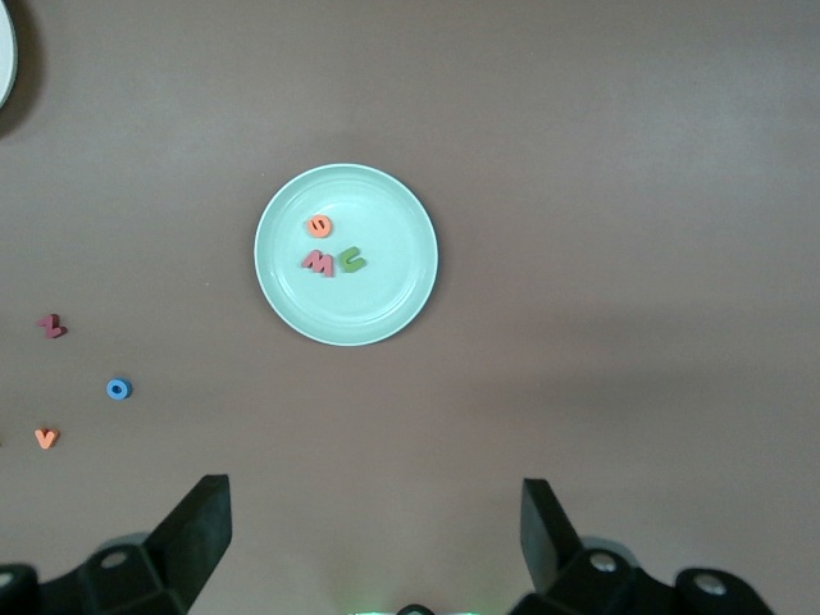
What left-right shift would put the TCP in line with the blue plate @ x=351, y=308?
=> 56 millimeters to the left to line up with the blue plate @ x=351, y=308.
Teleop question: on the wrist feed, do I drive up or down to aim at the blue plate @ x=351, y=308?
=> Shift up.
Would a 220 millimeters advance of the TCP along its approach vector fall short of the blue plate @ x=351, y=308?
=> Yes.
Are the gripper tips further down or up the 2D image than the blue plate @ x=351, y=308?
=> In the 2D image, the gripper tips appear further down.
